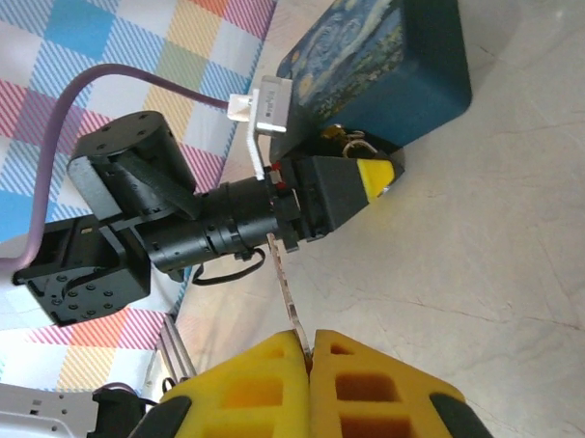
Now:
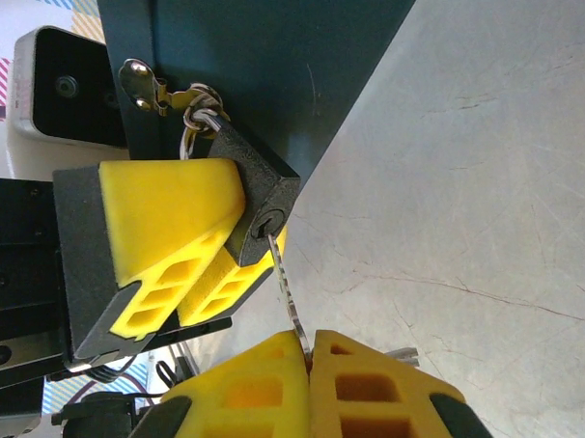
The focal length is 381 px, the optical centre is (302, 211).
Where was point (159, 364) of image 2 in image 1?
[166, 380]
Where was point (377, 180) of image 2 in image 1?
[374, 235]
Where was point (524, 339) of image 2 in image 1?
[449, 331]
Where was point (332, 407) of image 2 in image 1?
on the gripper
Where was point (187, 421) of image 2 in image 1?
on the gripper
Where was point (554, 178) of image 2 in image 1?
[470, 240]
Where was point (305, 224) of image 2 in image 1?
[319, 263]
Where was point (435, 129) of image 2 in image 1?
[412, 207]
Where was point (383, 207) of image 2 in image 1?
[376, 253]
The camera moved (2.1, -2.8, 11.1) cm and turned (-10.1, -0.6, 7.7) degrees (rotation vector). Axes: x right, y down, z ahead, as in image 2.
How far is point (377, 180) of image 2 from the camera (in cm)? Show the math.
In image 1: (374, 235)
Lens distortion: small
Without the rotation = (374, 235) rotated by (10.1, 0.6, -7.7) degrees = (377, 158)
Shift in y = 158 - 180 = -22 px
Pixels from centre = 158 - 211 = -53 px
Depth = (focal length × move down - pixels from centre × move ahead) / shift = (381 × (-2.8) - (-53) × 11.1) / (-22) = (-1066.8 - (-588.3)) / (-22) = -478.5 / (-22) = 21.8 cm
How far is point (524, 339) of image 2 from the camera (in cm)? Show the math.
In image 1: (449, 331)
Lens distortion: small
Without the rotation = (449, 331) rotated by (10.1, 0.6, -7.7) degrees = (458, 241)
Shift in y = 241 - 339 = -98 px
Pixels from centre = 241 - 211 = 30 px
Depth = (focal length × move down - pixels from centre × move ahead) / shift = (381 × (-2.8) - 30 × 11.1) / (-98) = (-1066.8 - 333) / (-98) = -1399.8 / (-98) = 14.3 cm
